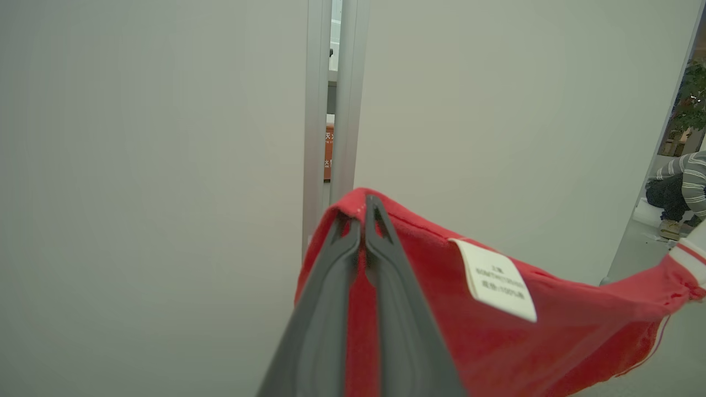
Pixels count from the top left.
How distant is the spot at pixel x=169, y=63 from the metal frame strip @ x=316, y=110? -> 188 mm
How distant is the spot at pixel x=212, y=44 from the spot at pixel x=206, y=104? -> 73 mm
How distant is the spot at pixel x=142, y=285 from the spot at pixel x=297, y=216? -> 239 mm
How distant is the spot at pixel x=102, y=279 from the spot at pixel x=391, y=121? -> 472 mm
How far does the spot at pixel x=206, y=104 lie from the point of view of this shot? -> 339 mm
